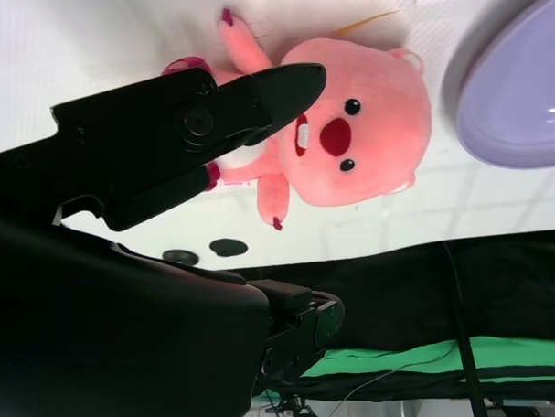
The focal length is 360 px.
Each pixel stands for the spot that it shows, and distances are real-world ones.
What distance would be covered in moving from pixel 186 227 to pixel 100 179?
0.392 meters

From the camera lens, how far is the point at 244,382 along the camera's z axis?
80mm

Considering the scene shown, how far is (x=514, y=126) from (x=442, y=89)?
8.5cm

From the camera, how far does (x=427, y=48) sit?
261 millimetres

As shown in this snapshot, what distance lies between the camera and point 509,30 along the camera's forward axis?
0.237m

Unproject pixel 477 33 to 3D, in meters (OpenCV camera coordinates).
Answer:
(0.140, -0.123, 0.251)

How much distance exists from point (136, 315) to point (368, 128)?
0.187 meters

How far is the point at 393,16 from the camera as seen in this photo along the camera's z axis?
24.1cm

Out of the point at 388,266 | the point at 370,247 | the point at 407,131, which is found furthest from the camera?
the point at 388,266

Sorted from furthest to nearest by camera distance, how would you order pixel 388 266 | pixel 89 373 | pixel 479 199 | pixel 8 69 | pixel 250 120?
pixel 388 266
pixel 479 199
pixel 8 69
pixel 250 120
pixel 89 373

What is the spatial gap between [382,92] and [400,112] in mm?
16

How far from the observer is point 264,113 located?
0.089 meters

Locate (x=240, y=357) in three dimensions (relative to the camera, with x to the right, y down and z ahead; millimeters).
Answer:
(-8, 33, 78)

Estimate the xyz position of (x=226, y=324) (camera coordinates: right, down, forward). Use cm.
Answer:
(-1.1, 2.4, 7.5)

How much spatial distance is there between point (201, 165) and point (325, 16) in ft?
0.663

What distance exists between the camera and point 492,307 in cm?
72.9

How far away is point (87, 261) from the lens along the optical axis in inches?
2.29

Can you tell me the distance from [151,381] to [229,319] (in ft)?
0.063

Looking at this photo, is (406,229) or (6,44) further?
(406,229)

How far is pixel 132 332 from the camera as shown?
6.0cm

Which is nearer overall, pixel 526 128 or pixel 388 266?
pixel 526 128

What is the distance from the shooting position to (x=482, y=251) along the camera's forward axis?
0.766 meters

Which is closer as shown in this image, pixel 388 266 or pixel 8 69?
pixel 8 69
